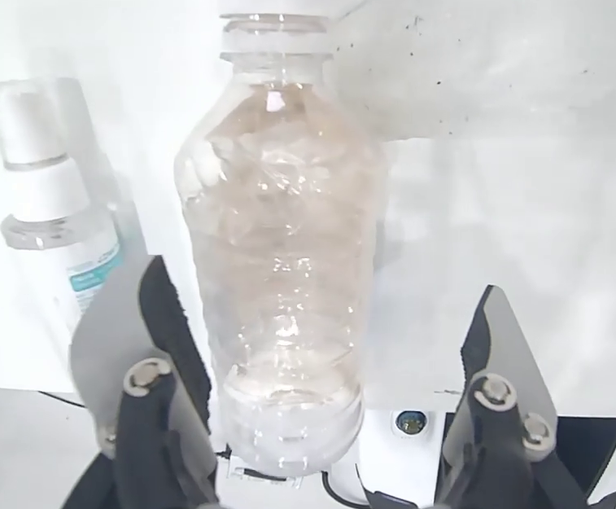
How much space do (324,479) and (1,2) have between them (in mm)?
1403

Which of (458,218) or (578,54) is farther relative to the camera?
(458,218)

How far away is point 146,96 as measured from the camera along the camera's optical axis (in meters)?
0.15

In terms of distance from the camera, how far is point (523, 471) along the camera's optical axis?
70 mm

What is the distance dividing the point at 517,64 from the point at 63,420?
5.050 ft

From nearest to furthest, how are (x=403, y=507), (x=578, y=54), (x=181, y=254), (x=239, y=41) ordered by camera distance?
(x=239, y=41) → (x=578, y=54) → (x=181, y=254) → (x=403, y=507)

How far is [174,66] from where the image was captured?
0.15 m

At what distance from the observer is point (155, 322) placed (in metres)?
0.10

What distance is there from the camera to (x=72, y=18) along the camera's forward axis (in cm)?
14.2

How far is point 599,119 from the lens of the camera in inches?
5.53

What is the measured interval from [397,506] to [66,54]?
88.6 centimetres

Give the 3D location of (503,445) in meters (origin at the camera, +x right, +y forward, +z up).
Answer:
(0.040, 0.075, -0.039)

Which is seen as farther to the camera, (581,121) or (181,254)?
(181,254)

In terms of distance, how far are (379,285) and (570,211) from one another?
88mm

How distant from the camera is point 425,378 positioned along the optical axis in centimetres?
21.3

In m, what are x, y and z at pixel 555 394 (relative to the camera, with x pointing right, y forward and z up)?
(0.145, 0.212, -0.082)

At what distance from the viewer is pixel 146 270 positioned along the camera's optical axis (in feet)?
0.38

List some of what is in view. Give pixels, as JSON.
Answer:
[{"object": "clear plastic water bottle", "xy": [280, 244]}, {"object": "small clear pump bottle", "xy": [51, 209]}]
